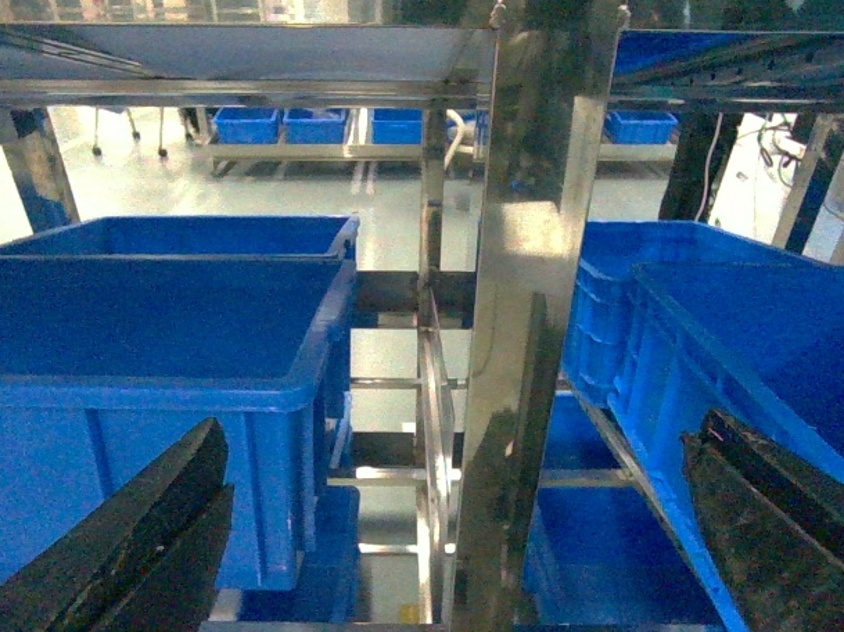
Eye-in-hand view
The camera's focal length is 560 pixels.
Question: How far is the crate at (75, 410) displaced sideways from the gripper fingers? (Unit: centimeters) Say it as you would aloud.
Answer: Twenty-one centimetres left.

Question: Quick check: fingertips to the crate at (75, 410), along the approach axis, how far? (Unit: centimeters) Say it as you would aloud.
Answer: Nineteen centimetres.

